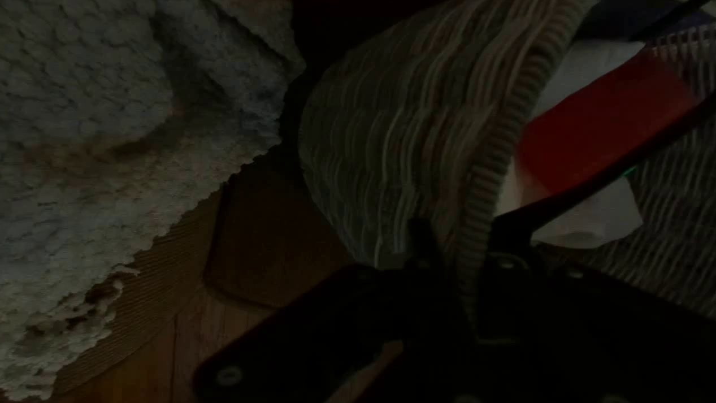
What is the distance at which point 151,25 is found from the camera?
0.792 ft

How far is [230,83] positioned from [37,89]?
0.551ft

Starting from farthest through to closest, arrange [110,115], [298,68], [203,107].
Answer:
[298,68] → [203,107] → [110,115]

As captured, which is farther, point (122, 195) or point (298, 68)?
point (298, 68)

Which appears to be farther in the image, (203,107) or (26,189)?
(203,107)

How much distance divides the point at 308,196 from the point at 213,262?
5.30 inches

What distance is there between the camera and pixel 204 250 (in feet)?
1.578

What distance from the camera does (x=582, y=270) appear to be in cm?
12.1

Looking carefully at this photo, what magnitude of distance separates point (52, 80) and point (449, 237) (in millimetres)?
185

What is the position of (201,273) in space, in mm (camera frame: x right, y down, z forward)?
(-185, 85, 492)

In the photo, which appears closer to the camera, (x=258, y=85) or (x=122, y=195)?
(x=122, y=195)

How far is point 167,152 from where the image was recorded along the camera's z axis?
0.283m

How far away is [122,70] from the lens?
21.8 cm

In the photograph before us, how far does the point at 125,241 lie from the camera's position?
27.0cm

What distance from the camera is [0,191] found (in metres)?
0.182

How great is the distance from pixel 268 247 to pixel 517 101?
0.414 metres

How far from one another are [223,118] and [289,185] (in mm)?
134

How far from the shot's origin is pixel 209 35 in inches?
10.79

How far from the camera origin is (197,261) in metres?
0.474

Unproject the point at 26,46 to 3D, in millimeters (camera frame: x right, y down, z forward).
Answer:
(-137, -64, 173)

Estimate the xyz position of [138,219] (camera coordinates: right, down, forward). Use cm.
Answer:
(-14.2, 1.2, 26.9)

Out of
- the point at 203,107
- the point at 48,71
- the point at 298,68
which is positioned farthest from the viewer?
the point at 298,68

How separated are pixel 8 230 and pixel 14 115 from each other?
0.055 metres
